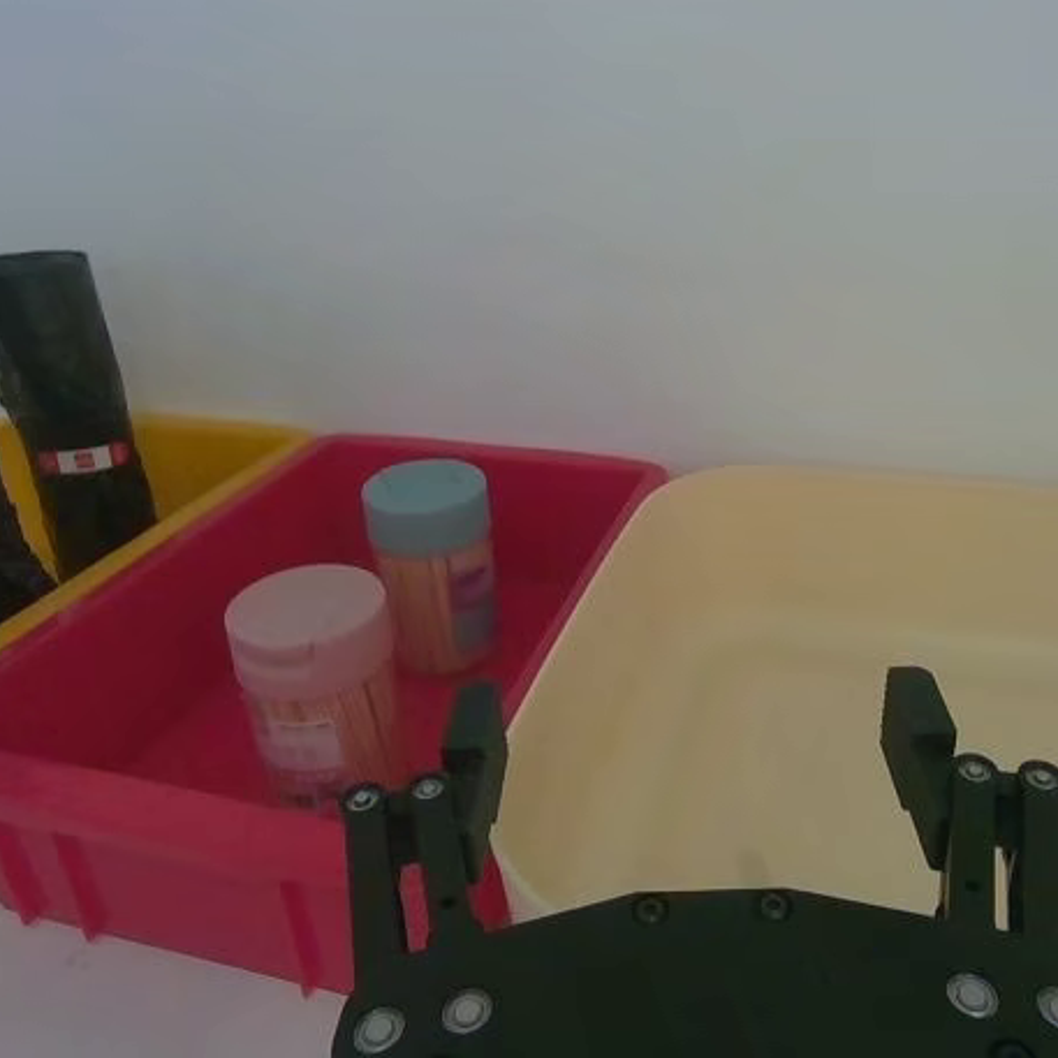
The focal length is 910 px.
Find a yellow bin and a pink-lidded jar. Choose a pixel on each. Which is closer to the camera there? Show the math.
Yellow bin: at (200, 461), depth ≈ 46.5 cm
Pink-lidded jar: at (309, 628), depth ≈ 27.3 cm
Compare the depths: 27.3 < 46.5
Closer to the camera: pink-lidded jar
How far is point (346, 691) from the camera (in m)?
0.28
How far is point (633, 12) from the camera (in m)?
0.34
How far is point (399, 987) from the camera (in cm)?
10.2
